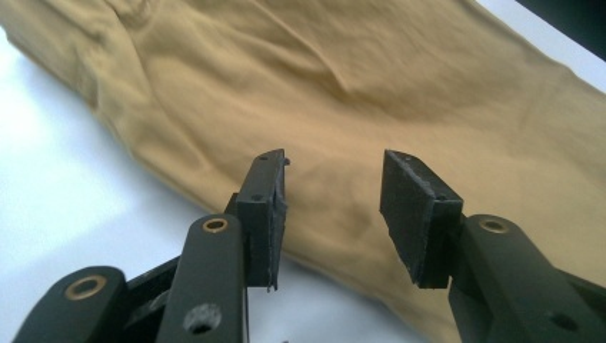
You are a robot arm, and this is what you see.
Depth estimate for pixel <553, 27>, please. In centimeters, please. 33.0
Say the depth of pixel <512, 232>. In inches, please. 2.7
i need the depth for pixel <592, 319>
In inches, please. 1.9
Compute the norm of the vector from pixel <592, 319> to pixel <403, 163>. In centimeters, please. 5.5
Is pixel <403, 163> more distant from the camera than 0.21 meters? Nope
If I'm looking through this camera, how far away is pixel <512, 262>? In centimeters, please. 6.0
